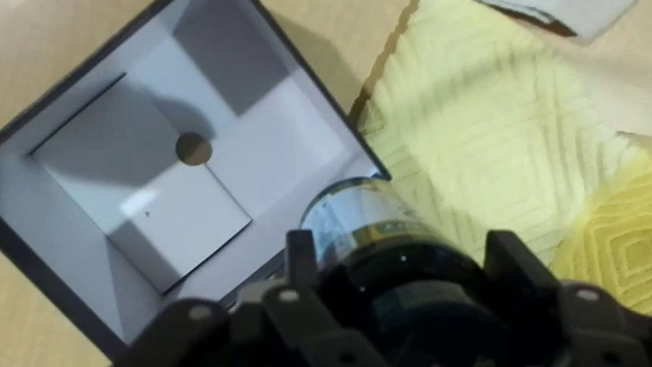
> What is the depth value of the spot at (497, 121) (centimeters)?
37.0 centimeters
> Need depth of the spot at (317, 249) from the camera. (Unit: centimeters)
17.6 centimeters
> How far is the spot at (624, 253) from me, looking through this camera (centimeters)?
40.0 centimeters
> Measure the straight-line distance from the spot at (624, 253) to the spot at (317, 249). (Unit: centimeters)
30.4 centimeters
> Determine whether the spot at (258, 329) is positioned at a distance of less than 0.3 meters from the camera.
yes
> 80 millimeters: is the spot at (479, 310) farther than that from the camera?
yes
